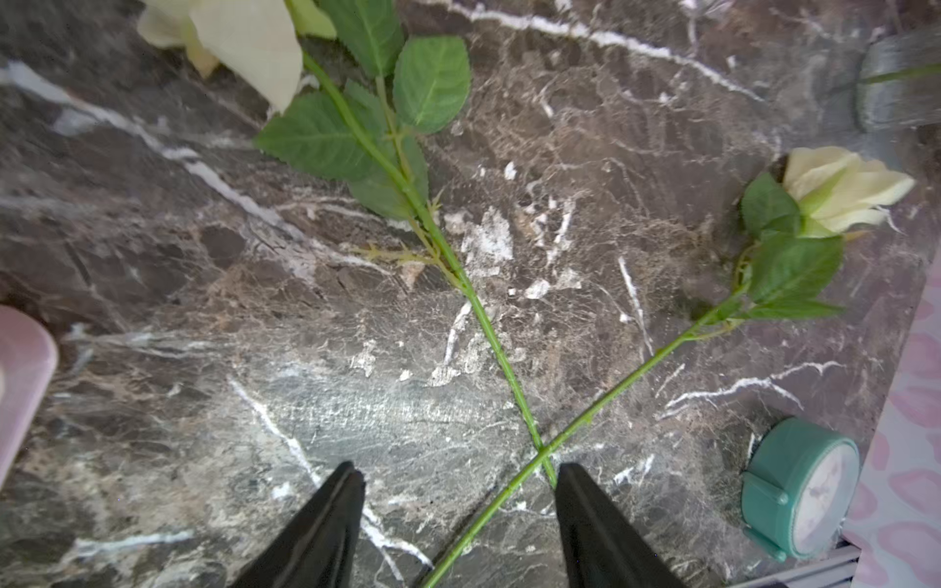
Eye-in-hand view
how far left or right do the fingers have to go to be in line with the cream rose at (838, 186)
Answer: Right by 10.9 inches
How far must the jaws travel forward to reach the level of the cream rose at (838, 186)?
Answer: Approximately 7.3 inches
In the wrist camera image, does the gripper need to move up or down to point straight at the cream rose at (838, 186)?
Answer: Up
